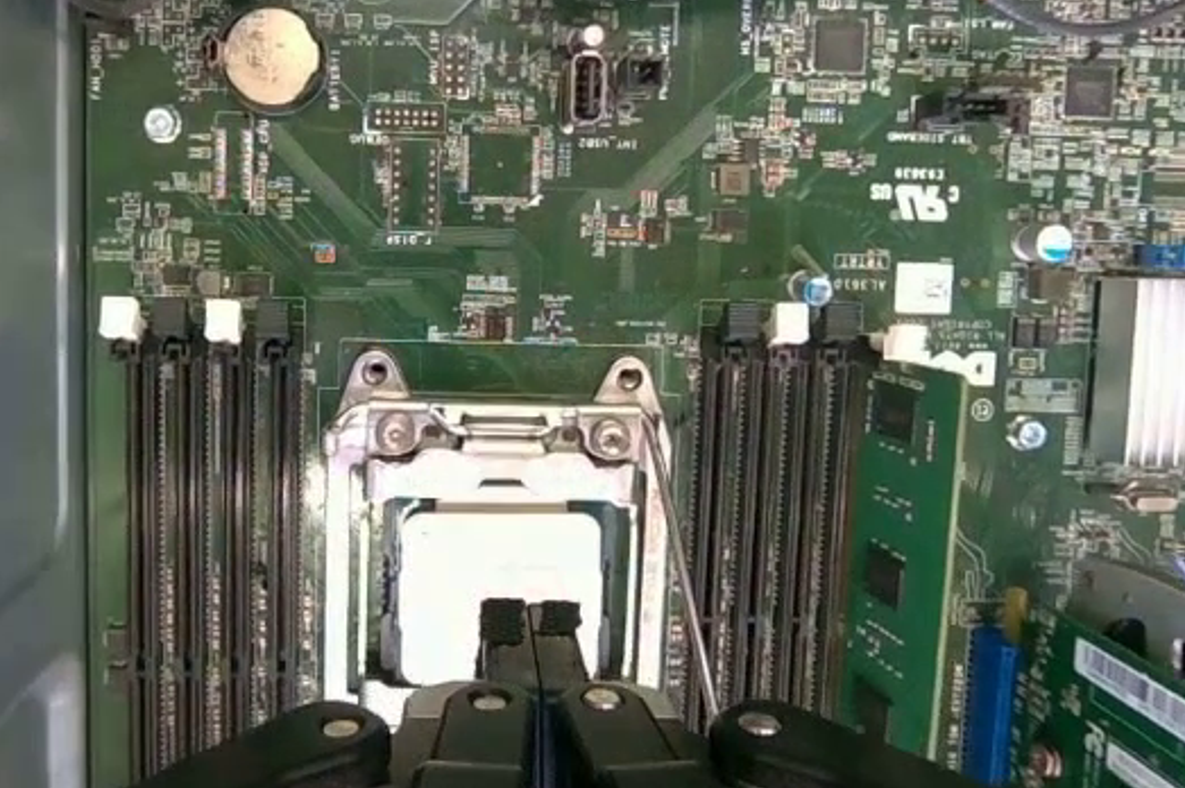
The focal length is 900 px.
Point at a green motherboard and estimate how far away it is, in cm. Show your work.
Pixel: (456, 173)
Opposite edges: (92, 358), (1130, 351)
Apparent span = sqrt((1130 - 92)^2 + (358 - 351)^2) = 1038 px
Actual span ≈ 22.7 cm
Distance from the camera = focal length * actual span / apparent span = 900 * 22.7 / 1038 = 19.7 cm
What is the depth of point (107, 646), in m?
0.198
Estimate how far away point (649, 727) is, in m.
0.105
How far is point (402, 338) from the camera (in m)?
0.197
